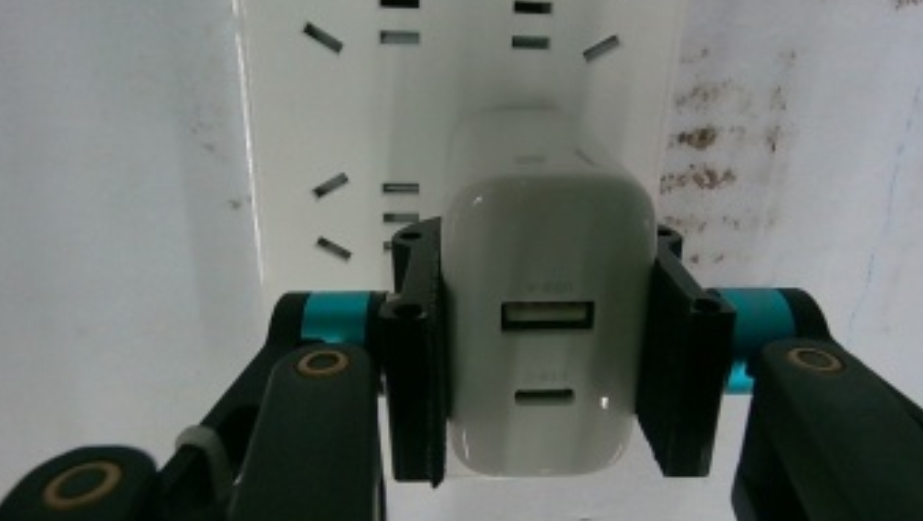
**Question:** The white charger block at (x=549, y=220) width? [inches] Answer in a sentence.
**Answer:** A grasp on the white charger block at (x=549, y=220) requires a jaw opening of about 1.2 inches.

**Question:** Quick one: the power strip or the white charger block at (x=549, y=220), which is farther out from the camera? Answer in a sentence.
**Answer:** Given the white charger block at (x=549, y=220) and the power strip, the farther one from the lens is the power strip.

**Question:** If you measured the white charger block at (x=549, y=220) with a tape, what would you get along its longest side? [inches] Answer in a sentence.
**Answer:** Physically, the white charger block at (x=549, y=220) is about 2.7 inches in length.

